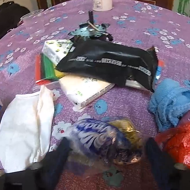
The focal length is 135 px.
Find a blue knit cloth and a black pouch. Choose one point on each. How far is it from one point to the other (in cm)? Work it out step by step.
Blue knit cloth: at (171, 103), depth ≈ 12.6 cm
Black pouch: at (109, 61), depth ≈ 15.6 cm
Gap across the image ≈ 7.9 cm
Depth gap = 15.6 - 12.6 = 3.0 cm
Distance = sqrt(gap across the image^2 + depth gap^2) = sqrt(7.9^2 + 3.0^2) = 8.5 cm
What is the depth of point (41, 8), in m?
1.248
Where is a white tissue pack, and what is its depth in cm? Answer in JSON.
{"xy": [85, 90], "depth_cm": 16.8}
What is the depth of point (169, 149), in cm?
11.2
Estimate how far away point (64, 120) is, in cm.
16.2
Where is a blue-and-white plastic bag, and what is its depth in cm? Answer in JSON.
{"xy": [102, 138], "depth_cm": 11.1}
